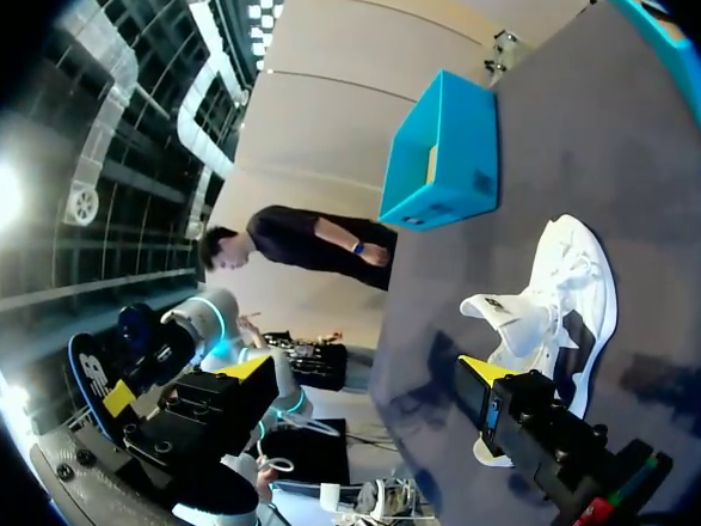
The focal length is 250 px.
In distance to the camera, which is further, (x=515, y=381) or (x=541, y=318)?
(x=541, y=318)

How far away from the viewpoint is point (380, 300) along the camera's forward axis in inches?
73.50

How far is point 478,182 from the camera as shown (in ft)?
1.300

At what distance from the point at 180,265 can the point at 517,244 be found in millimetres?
7208

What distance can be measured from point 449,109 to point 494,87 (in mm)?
188

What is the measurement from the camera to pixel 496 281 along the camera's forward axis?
37.9 centimetres

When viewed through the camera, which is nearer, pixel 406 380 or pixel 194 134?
pixel 406 380

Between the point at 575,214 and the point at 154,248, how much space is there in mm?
6520

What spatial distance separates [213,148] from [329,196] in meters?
5.338

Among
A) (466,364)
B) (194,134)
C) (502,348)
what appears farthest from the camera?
(194,134)

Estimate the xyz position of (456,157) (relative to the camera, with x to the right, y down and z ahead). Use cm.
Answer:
(18.6, -19.0, 39.0)

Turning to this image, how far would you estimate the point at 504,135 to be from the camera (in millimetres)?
389

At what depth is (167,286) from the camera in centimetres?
524.5

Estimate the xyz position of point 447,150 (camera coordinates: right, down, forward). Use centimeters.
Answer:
(16.7, -20.0, 38.7)

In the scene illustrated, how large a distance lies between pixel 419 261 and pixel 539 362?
0.577 m

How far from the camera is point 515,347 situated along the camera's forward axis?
0.146 meters

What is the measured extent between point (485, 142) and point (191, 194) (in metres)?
6.699

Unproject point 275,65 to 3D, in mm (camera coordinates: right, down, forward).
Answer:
(-633, -1582, 1491)

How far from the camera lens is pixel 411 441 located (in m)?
0.512

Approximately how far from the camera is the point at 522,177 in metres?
0.338

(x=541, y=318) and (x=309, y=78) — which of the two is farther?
(x=309, y=78)

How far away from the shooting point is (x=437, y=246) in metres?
0.628

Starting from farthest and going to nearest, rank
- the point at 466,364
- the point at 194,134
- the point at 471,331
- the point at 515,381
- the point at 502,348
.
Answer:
1. the point at 194,134
2. the point at 471,331
3. the point at 502,348
4. the point at 466,364
5. the point at 515,381
